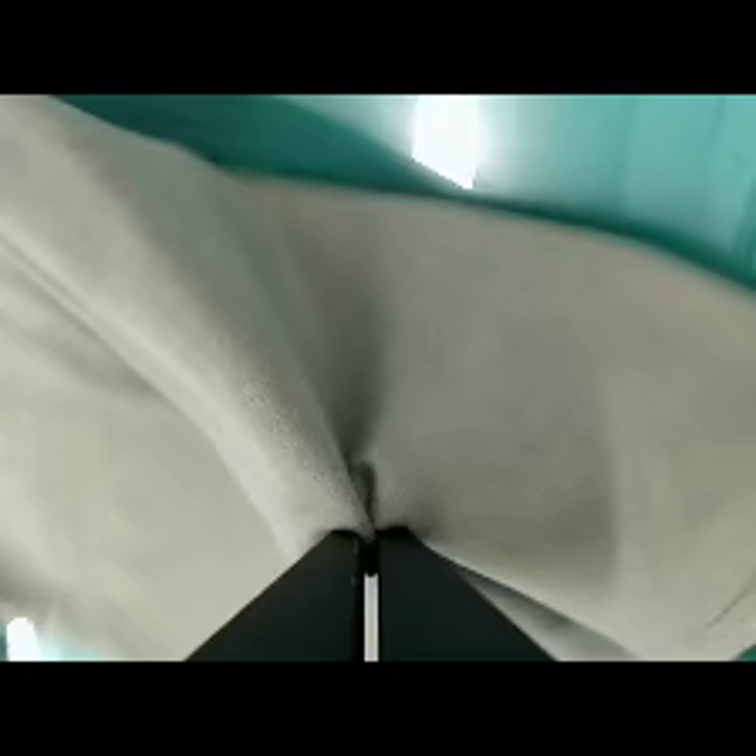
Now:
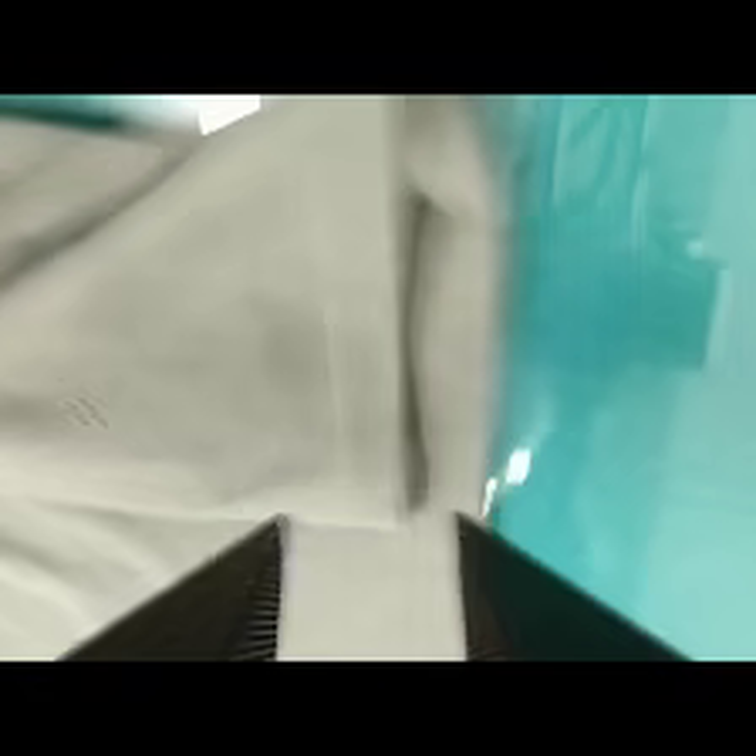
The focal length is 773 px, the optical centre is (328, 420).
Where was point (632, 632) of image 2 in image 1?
on the gripper
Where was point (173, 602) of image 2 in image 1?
on the gripper
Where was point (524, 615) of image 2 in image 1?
on the gripper
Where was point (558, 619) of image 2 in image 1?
on the gripper
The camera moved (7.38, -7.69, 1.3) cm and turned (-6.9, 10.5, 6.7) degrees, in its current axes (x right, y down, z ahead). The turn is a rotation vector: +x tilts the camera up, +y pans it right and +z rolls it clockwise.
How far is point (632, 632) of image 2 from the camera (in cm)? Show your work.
Match in image 1: it moves with the camera, so can't triangulate
Estimated depth ≈ 11.0 cm
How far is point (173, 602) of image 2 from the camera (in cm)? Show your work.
Match in image 1: it moves with the camera, so can't triangulate
Estimated depth ≈ 12.2 cm
